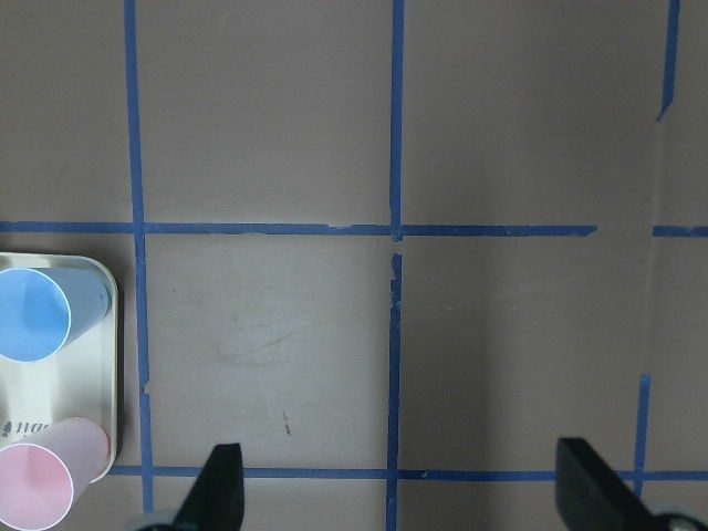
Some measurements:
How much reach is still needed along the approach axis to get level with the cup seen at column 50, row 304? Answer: 29.8 cm
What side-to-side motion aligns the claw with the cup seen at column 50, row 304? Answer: left: 29.0 cm
